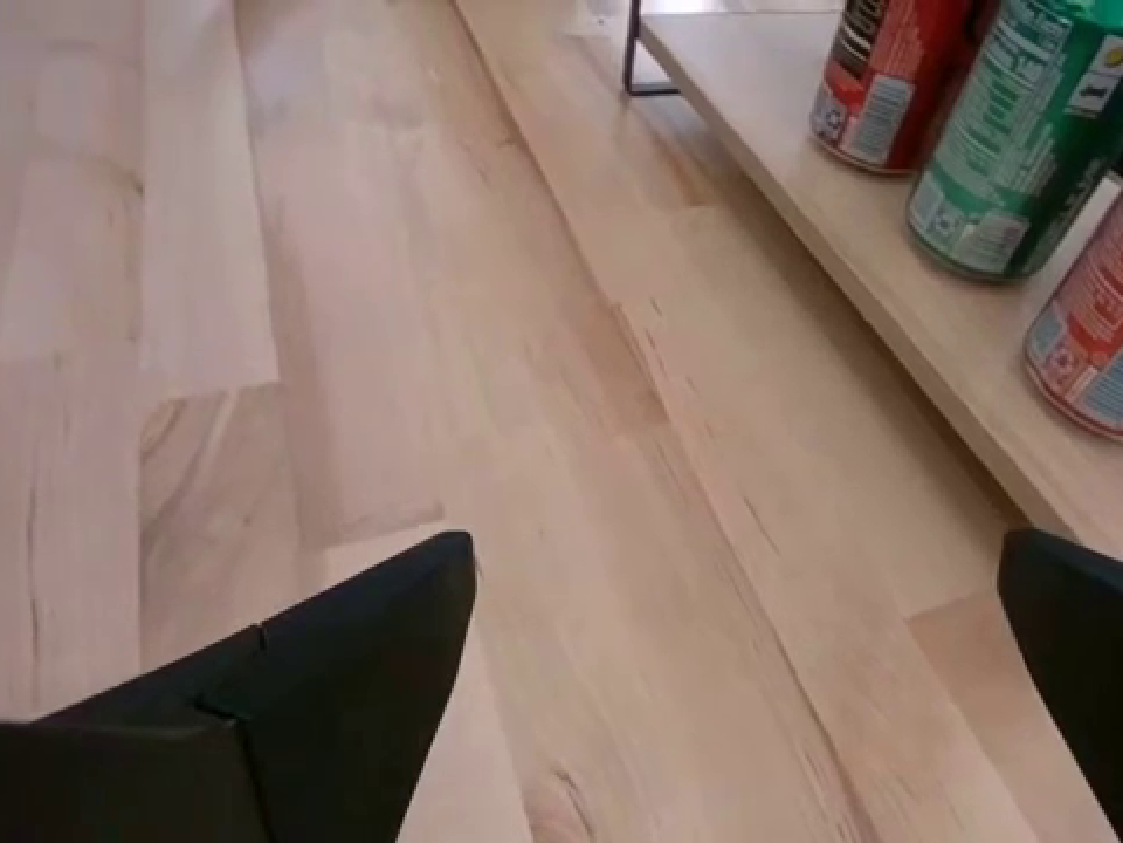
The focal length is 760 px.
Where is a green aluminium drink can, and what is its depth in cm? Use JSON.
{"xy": [1079, 57], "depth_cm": 24.6}
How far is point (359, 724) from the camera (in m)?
0.076
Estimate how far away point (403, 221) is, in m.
0.359
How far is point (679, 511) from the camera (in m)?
0.278
